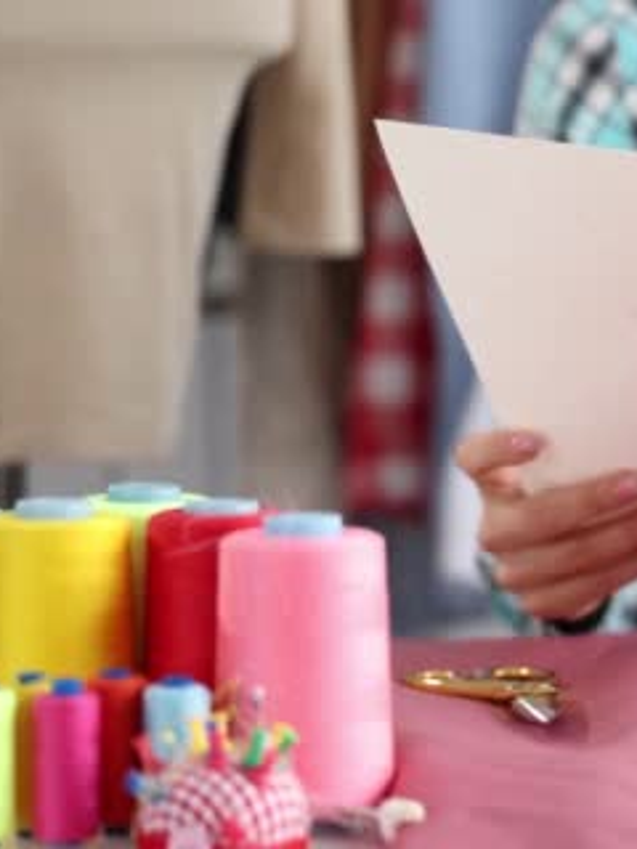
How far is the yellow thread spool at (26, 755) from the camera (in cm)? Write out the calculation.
Opposite edges: (35, 670), (20, 833)
Physical span ≈ 6.2 cm
Span in the image = √((35 - 20)² + (833 - 670)²) = 164 px
Focal length ≈ 4500 px
Depth = focal length × physical span / span in the image = 4500 × 6.2 / 164 = 170.1 cm
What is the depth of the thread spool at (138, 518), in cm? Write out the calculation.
Opposite edges: (192, 494), (136, 657)
Physical span ≈ 7.0 cm
Span in the image = √((192 - 136)² + (657 - 494)²) = 172 px
Depth = focal length × physical span / span in the image = 4500 × 7.0 / 172 = 183.1 cm
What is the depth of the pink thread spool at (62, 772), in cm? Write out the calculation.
Opposite edges: (66, 678), (66, 845)
Physical span ≈ 6.4 cm
Span in the image = 845 - 678 = 167 px
Depth = focal length × physical span / span in the image = 4500 × 6.4 / 167 = 172.5 cm
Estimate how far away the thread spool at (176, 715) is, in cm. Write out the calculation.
Opposite edges: (176, 676), (176, 762)
Physical span ≈ 3.3 cm
Span in the image = 762 - 676 = 86 px
Depth = focal length × physical span / span in the image = 4500 × 3.3 / 86 = 172.7 cm
